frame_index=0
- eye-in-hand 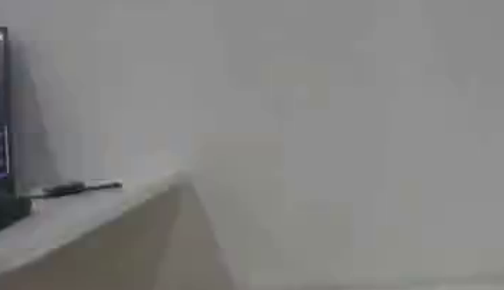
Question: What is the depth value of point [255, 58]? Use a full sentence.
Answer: Point [255, 58] sits 68.2 centimeters from the camera.

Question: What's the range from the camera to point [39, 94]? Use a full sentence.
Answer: Point [39, 94] lies at roughly 79.5 centimeters from the camera.

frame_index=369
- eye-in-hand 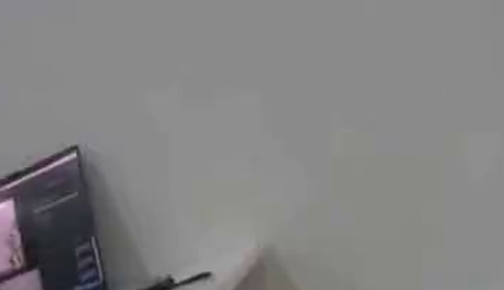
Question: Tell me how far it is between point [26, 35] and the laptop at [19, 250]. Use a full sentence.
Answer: A string stretched from point [26, 35] to the laptop at [19, 250] would measure 35.8 centimeters.

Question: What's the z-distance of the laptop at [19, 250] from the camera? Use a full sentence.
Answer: The scene depth at the laptop at [19, 250] is 83.7 centimeters.

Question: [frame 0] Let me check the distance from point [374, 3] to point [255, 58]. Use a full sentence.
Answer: A string stretched from point [374, 3] to point [255, 58] would measure 17.7 centimeters.

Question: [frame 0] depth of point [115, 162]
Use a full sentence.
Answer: The estimated depth of point [115, 162] from the camera is 76.8 centimeters.

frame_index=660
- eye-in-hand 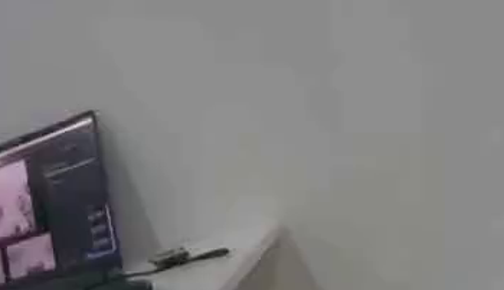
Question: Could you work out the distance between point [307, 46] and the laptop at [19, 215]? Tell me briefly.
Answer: Straight-line distance, point [307, 46] to the laptop at [19, 215]: 56.3 centimeters.

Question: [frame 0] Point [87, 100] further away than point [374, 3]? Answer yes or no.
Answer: yes

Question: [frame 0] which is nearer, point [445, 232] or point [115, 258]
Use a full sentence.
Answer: Comparing how far point [445, 232] and point [115, 258] are from the camera, the nearer is point [445, 232].

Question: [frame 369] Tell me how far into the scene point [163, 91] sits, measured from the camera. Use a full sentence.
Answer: From where the picture was taken, point [163, 91] is about 75.8 centimeters away.

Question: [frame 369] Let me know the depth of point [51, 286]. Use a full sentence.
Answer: Point [51, 286] sits 79.2 centimeters from the camera.

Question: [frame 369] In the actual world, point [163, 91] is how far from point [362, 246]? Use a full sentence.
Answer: The direct distance between point [163, 91] and point [362, 246] works out to 38.0 centimeters.

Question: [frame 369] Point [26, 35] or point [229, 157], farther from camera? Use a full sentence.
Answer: When point [26, 35] and point [229, 157] are compared by camera distance, the farther is point [26, 35].

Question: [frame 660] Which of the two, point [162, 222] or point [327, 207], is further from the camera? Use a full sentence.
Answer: Comparing how far point [162, 222] and point [327, 207] are from the camera, the farther is point [162, 222].

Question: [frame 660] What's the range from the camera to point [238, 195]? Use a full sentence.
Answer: The range from the camera to point [238, 195] is 73.5 centimeters.

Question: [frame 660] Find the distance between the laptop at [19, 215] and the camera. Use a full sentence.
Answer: From the look of it, the laptop at [19, 215] is 84.1 centimeters from the camera.

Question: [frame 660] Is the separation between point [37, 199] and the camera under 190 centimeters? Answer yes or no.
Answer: yes

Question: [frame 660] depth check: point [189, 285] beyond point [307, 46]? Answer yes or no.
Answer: no

